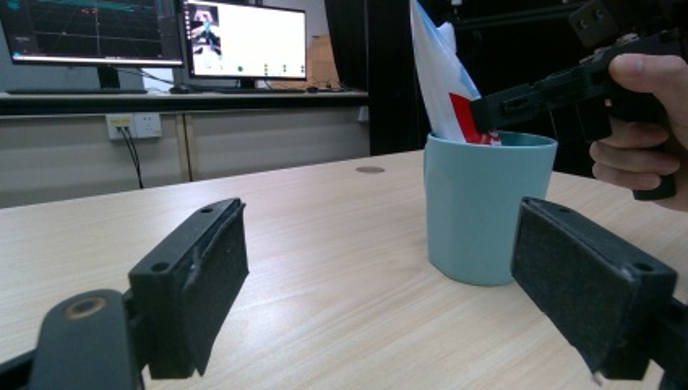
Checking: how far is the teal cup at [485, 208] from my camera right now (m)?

0.23 m

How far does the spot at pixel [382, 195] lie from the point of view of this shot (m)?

0.45 m

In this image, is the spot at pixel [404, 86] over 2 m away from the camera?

no

